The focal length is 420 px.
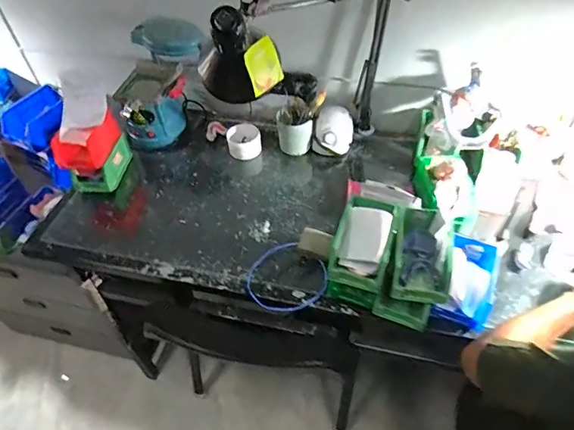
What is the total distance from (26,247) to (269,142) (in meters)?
0.681

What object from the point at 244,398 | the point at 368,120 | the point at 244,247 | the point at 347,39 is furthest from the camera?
the point at 244,398

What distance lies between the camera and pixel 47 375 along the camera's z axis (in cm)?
147.3

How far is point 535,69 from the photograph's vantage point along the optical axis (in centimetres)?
102.9

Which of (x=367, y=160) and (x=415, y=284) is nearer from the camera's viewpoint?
(x=415, y=284)

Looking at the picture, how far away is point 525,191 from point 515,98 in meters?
0.233

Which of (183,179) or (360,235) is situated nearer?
(360,235)

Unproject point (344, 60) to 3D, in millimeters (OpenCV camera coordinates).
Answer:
(152, -411, 1121)

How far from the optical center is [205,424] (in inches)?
55.16

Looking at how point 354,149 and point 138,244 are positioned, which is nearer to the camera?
point 138,244

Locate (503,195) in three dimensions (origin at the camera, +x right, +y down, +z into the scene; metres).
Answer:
(0.530, -0.047, 1.033)

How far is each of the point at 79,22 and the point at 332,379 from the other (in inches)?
54.73

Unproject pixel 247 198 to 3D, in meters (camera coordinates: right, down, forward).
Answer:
(-0.101, -0.041, 1.076)

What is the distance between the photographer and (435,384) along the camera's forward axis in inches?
50.36

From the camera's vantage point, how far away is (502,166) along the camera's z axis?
1.056 metres

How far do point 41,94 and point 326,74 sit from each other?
2.886ft

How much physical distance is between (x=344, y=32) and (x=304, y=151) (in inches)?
12.45

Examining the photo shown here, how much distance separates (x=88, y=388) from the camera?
4.708ft

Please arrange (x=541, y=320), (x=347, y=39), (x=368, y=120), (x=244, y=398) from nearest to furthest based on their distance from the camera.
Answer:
(x=541, y=320)
(x=347, y=39)
(x=368, y=120)
(x=244, y=398)

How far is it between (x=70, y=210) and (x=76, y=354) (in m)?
0.700

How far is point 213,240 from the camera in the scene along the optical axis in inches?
39.25

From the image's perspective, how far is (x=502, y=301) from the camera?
87.5cm

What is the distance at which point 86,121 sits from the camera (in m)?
1.022
